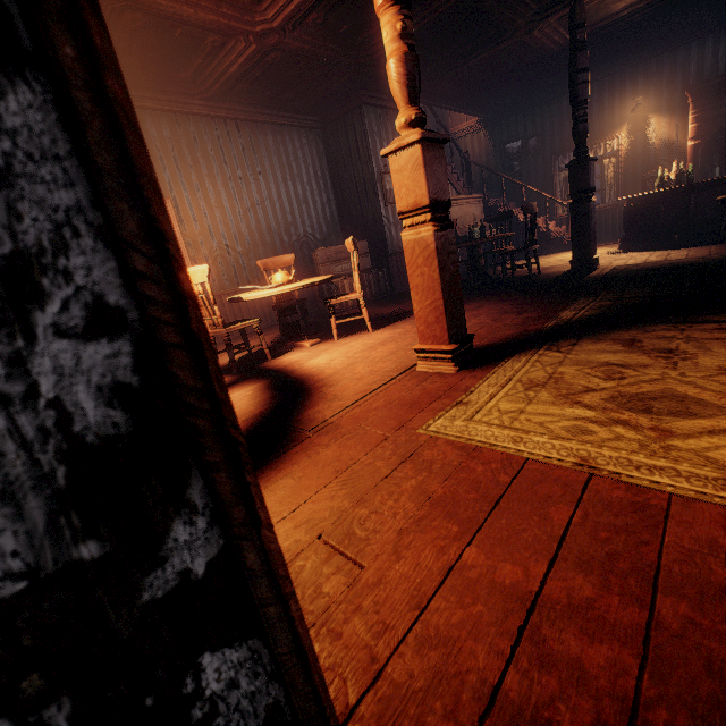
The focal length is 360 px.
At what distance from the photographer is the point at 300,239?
7.79 meters

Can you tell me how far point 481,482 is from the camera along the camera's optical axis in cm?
151

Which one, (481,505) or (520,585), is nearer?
(520,585)

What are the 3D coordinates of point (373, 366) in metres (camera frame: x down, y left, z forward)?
(0.04, -0.10, 3.33)

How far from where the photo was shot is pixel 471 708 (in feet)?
2.64

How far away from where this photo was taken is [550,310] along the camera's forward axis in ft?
13.0

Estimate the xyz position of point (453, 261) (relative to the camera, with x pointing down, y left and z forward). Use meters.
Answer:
(-0.76, -0.67, 2.71)

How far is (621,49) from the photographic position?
7.69m

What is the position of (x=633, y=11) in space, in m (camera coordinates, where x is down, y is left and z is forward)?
(-6.03, -4.65, 6.23)

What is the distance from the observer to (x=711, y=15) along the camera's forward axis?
701cm

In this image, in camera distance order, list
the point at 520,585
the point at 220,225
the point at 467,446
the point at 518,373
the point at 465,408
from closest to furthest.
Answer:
1. the point at 520,585
2. the point at 467,446
3. the point at 465,408
4. the point at 518,373
5. the point at 220,225

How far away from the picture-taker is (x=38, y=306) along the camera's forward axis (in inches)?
10.1

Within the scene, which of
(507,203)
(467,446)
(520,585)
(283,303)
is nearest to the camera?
(520,585)

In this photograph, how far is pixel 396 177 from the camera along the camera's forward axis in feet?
8.41

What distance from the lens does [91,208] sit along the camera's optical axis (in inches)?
10.8

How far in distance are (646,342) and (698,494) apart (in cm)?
161

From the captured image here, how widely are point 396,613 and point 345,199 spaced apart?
847cm

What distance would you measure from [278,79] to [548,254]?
7175 mm

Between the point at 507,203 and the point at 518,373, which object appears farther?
the point at 507,203

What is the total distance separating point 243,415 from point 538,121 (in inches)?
446

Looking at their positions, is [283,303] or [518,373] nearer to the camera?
[518,373]

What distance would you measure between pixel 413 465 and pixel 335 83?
7.31 meters

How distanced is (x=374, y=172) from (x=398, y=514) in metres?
7.58
